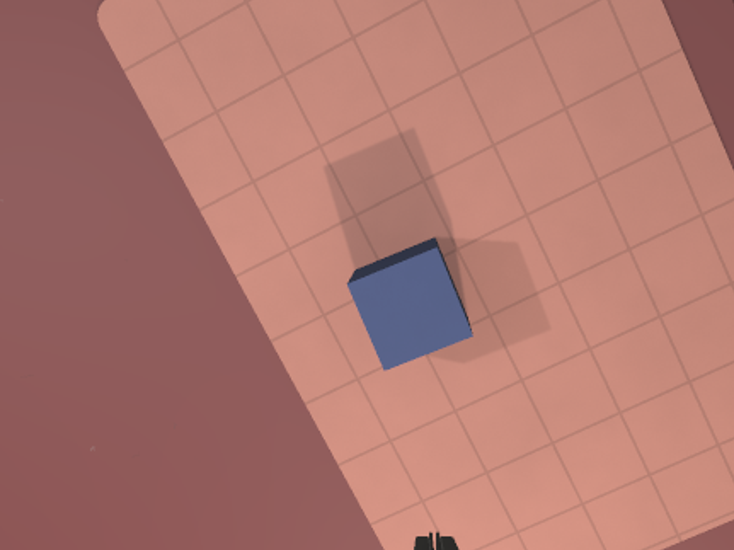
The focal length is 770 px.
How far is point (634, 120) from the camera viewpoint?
1.138 ft

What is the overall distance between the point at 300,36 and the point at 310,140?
0.05m

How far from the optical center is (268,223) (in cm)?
36.6

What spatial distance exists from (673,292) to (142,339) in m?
0.26

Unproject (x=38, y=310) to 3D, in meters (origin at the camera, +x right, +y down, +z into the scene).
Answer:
(-0.162, 0.018, 0.382)

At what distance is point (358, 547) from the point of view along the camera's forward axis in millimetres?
390

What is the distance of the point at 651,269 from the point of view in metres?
0.36

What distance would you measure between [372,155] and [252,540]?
0.672 ft

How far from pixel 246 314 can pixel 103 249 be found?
0.07m

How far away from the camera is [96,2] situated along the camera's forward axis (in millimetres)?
357

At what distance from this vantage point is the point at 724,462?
1.208 feet

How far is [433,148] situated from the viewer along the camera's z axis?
1.165 feet

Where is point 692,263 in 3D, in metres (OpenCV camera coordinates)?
(0.151, -0.006, 0.355)

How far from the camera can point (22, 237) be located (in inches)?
14.85
